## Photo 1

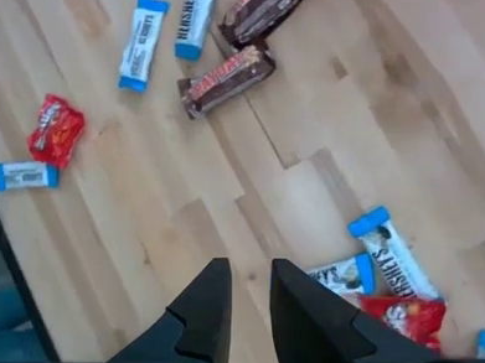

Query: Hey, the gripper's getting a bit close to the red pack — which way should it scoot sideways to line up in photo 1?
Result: left
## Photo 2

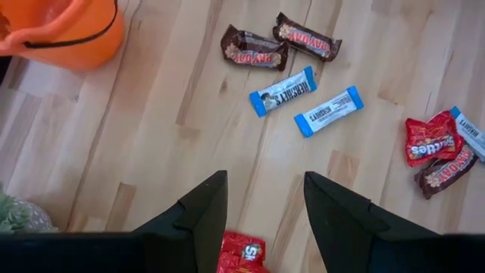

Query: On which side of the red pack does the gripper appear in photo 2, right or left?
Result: left
